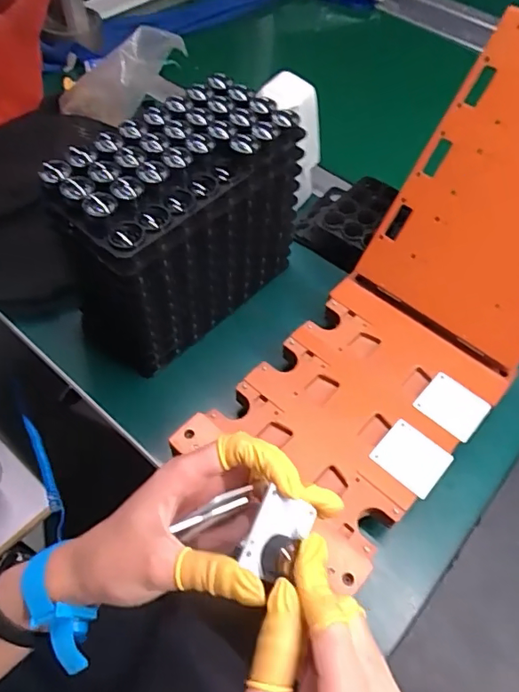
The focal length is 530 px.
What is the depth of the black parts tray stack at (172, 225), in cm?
45.3
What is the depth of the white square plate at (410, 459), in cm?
40.5
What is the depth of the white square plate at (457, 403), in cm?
42.9
